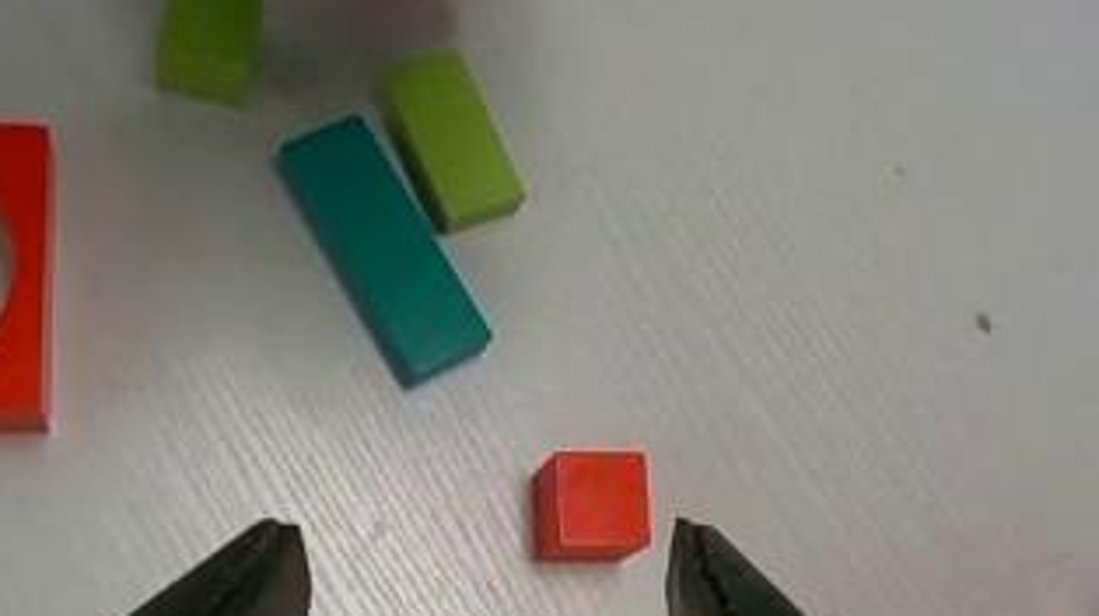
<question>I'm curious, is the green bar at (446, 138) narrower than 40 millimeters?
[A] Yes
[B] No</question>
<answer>[A]</answer>
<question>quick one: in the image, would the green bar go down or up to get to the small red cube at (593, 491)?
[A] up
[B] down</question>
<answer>[B]</answer>
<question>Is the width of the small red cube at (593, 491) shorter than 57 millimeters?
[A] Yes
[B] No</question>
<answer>[A]</answer>
